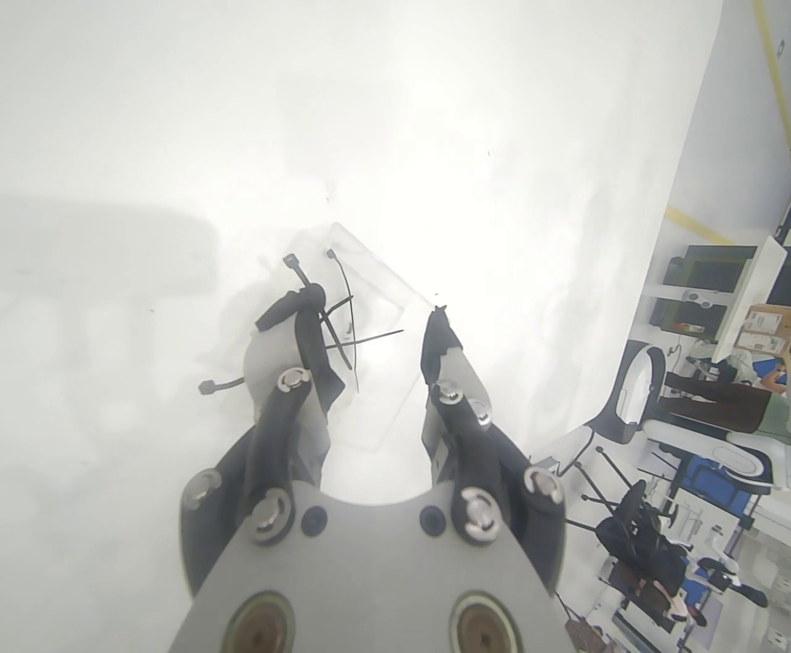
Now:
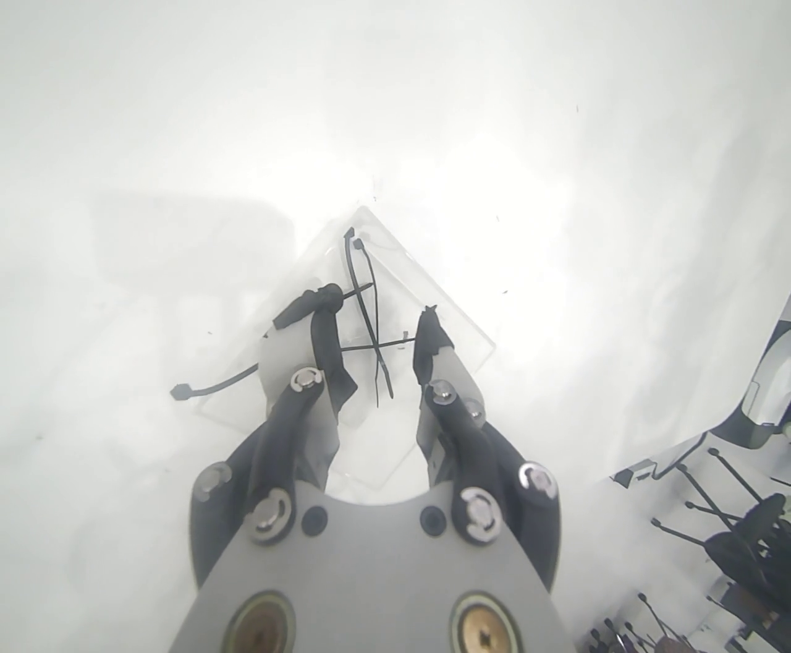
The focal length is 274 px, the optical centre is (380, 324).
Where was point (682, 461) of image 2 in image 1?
[578, 459]
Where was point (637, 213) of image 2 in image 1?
[532, 241]
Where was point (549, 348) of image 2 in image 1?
[471, 346]
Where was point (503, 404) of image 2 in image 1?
hidden
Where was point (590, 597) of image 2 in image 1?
hidden
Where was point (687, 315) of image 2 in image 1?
[569, 325]
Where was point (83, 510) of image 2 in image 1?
out of view
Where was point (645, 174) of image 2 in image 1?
[537, 211]
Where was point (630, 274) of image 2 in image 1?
[529, 288]
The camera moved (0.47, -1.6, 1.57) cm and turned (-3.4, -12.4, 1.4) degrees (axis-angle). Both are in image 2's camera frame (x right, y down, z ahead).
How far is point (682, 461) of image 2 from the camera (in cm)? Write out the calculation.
In image 1: (578, 459)
Lens distortion: small
With the camera's turn undone = (578, 459) rotated by (3.4, 12.4, -1.4) degrees = (682, 459)
Parallax in y = 459 − 461 = -2 px, too small to triangulate
Estimated depth ≈ 202.3 cm
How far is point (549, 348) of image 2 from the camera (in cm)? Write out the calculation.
In image 1: (471, 346)
Lens distortion: small
With the camera's turn undone = (471, 346) rotated by (3.4, 12.4, -1.4) degrees = (543, 328)
Parallax in y = 328 − 348 = -20 px
Pixels from centre = 328 − 324 = 4 px
Depth = (focal length × move down − pixels from centre × move ahead) ÷ parallax = (274 × (-1.6) − 4 × 1.57) ÷ (-20) = (-438.4 − 6.28) ÷ (-20) = -444.68 ÷ (-20) = 22.2 cm
